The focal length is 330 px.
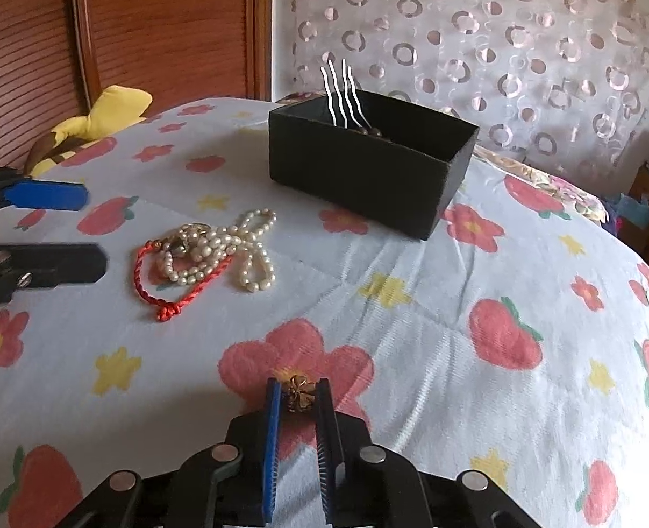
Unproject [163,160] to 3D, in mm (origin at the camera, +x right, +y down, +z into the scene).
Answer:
(-148, -102, 276)

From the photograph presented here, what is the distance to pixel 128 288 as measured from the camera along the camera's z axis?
15.7cm

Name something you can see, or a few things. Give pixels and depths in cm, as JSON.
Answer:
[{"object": "gold bead", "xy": [298, 394], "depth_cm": 11.8}, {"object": "bedspread", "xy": [407, 289], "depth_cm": 17.2}]

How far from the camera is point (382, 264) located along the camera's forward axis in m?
0.185

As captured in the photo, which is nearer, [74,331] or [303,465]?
[303,465]

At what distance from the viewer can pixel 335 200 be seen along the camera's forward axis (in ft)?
0.733

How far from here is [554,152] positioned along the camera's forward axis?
1530 mm

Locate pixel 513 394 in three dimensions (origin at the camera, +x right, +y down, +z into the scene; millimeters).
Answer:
(91, 57, 129)

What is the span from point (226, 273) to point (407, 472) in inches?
5.32

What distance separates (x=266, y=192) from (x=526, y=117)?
6.356ft

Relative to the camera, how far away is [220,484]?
0.061 meters

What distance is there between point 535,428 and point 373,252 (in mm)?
129

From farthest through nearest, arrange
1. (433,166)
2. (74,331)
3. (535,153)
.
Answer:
(535,153) → (433,166) → (74,331)

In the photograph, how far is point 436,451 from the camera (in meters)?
0.108

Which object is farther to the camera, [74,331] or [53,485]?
[74,331]

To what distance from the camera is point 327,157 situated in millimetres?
206

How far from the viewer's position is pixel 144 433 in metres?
0.102
